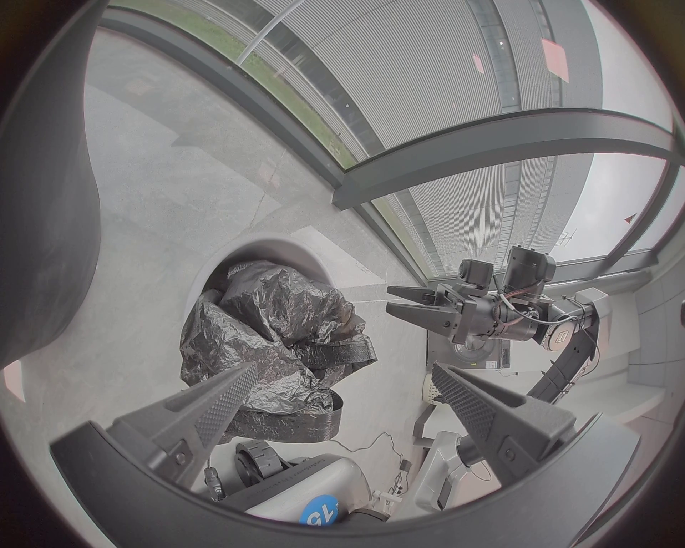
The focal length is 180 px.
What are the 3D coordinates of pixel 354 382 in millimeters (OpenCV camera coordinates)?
(49, 466, 717)

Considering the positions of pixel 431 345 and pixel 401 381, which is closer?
pixel 401 381

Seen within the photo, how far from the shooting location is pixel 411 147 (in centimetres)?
52.7

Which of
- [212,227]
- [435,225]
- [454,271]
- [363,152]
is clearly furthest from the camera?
[454,271]

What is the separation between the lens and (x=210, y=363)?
4.29 inches

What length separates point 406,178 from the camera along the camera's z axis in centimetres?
53.4

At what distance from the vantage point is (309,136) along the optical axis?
562mm

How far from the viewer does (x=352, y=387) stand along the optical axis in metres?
0.700

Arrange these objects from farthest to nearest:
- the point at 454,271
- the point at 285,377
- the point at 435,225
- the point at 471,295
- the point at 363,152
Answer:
the point at 454,271 > the point at 435,225 > the point at 363,152 > the point at 471,295 > the point at 285,377

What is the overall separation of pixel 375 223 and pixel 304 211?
44.2cm

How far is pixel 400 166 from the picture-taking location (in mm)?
537

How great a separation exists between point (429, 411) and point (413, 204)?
2.253 m

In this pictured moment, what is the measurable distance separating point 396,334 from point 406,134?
1.051 metres

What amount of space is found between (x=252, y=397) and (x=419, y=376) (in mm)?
1842

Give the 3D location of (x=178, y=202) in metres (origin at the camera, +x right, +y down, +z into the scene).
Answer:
(-0.337, -0.147, 0.286)

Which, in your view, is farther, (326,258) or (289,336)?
(326,258)

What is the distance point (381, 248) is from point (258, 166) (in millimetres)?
751

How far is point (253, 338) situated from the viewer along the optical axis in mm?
131

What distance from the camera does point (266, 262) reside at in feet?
0.690

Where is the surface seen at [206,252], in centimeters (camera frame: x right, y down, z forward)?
(-28.9, -4.4, 33.5)

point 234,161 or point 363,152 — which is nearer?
point 234,161

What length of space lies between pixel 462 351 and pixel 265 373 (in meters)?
2.021

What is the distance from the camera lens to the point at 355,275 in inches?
31.10
